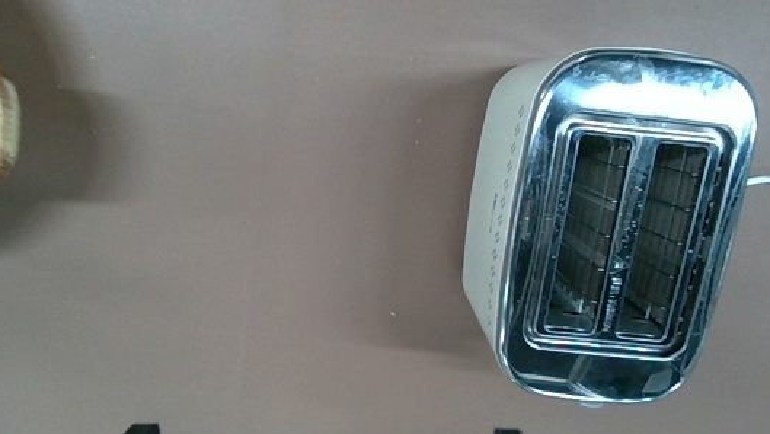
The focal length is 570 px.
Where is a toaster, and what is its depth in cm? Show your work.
Position in the image: (616, 152)
Edges: (572, 397), (633, 49)
Apparent size = sqrt((633 - 572)^2 + (397 - 49)^2) = 353 px
Physical size ≈ 24.5 cm
Distance from the camera = focal length * physical size / apparent size = 570 * 24.5 / 353 = 39.6 cm
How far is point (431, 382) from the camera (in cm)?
60.3
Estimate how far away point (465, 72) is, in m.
0.531
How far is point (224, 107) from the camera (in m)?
0.538
